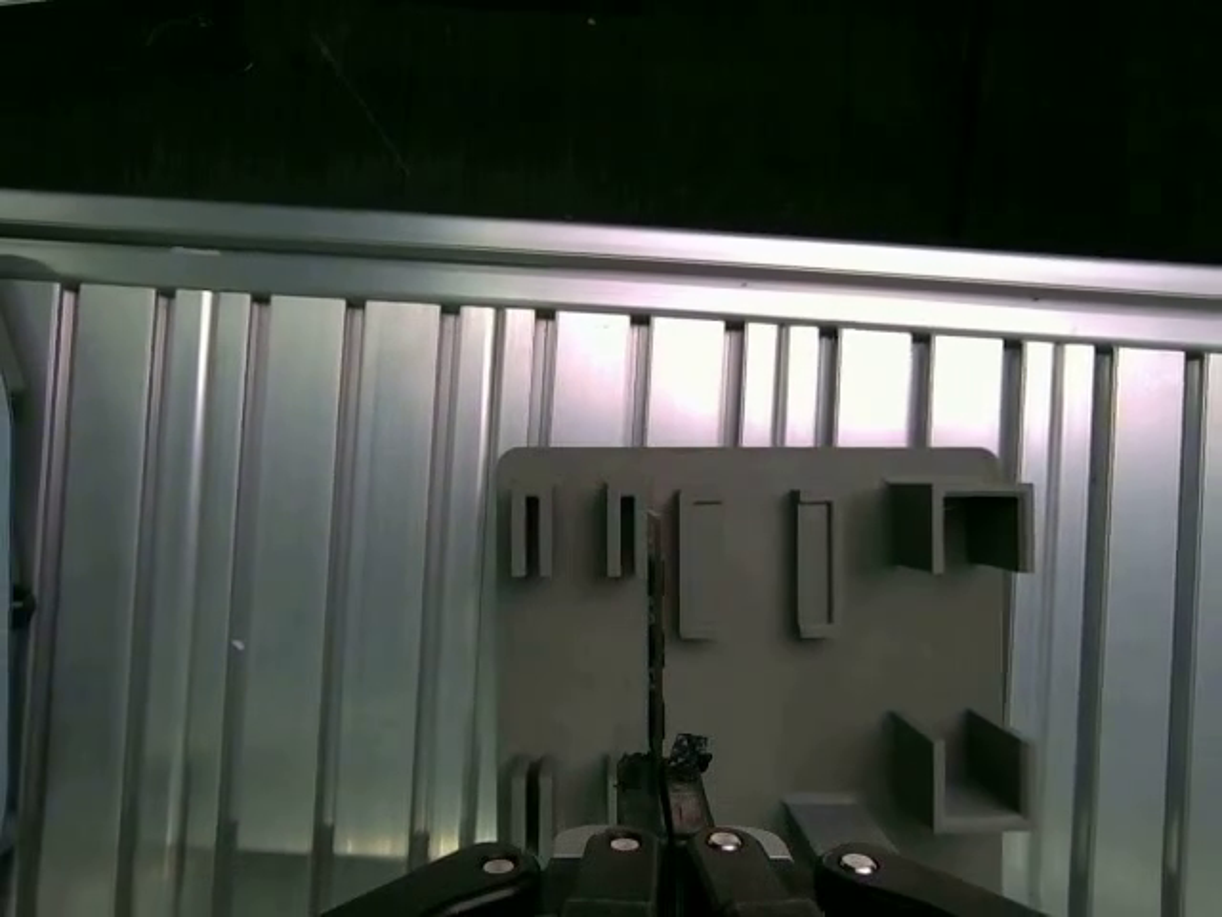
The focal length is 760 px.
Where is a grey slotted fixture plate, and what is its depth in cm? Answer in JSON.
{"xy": [837, 669], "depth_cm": 30.8}
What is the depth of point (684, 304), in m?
0.316
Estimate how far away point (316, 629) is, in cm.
30.9
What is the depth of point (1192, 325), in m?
0.320
